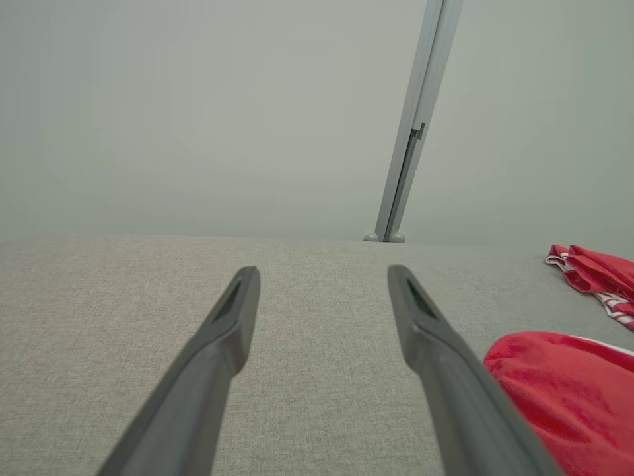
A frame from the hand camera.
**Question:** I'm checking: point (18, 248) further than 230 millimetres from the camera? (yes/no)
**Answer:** Yes

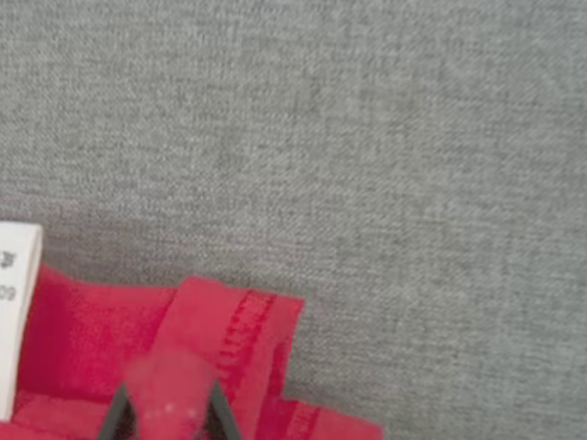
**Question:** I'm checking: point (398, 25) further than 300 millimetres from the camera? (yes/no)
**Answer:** No

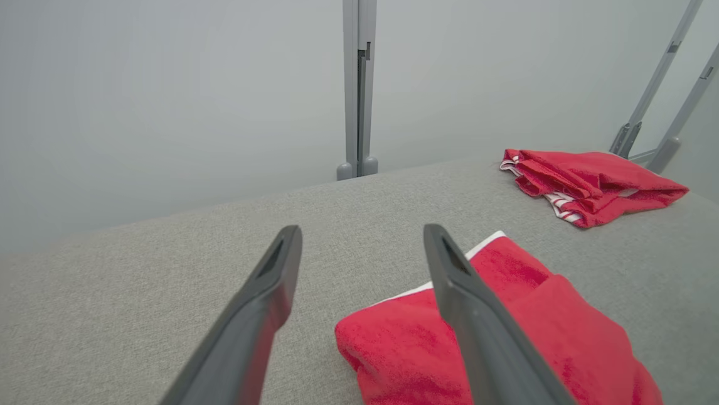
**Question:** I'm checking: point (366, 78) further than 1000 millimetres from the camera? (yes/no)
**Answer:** No

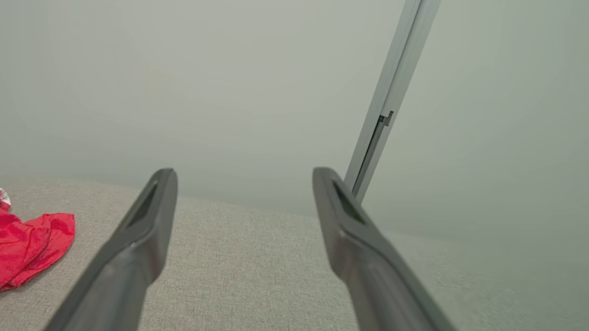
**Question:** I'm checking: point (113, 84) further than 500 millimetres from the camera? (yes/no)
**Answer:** Yes

